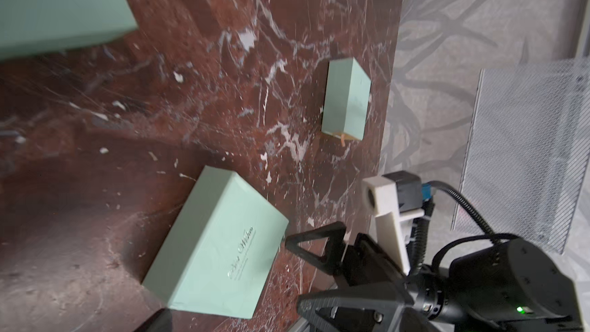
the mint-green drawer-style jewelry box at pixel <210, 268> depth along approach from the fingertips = 5.5 centimetres.
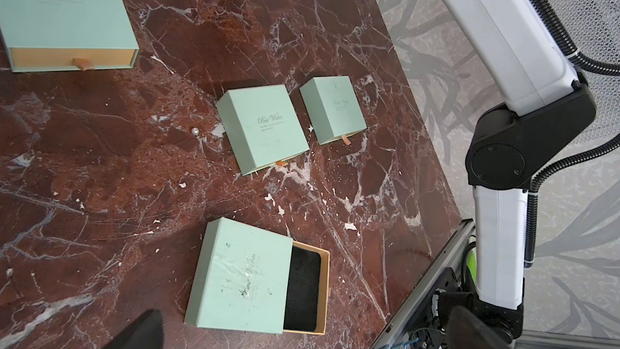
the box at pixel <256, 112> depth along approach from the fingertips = 27.2 centimetres.
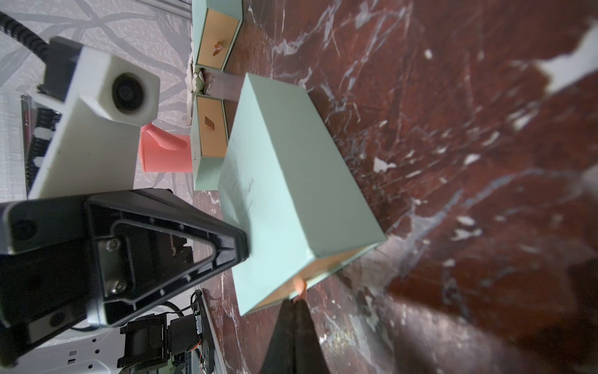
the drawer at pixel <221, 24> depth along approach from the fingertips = 20.3 centimetres.
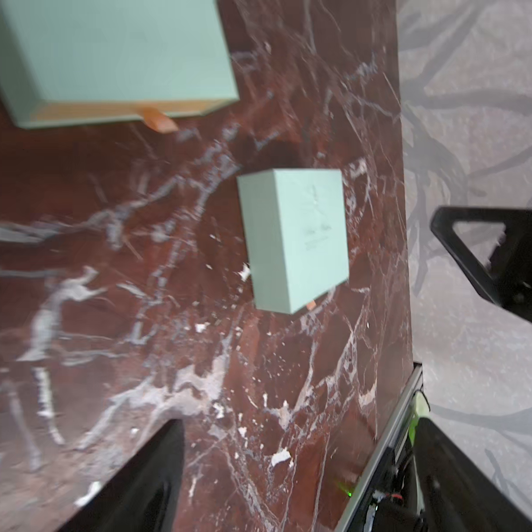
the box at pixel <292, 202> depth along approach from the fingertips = 14.0 centimetres.
